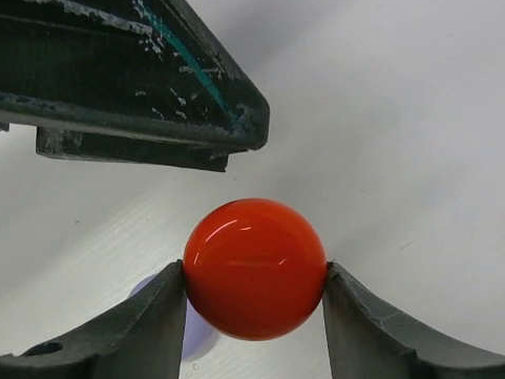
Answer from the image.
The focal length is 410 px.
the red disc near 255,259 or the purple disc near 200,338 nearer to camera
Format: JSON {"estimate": "red disc"}
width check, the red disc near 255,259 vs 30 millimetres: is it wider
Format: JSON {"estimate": true}
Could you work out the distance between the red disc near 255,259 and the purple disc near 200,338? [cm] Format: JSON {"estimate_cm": 10.9}
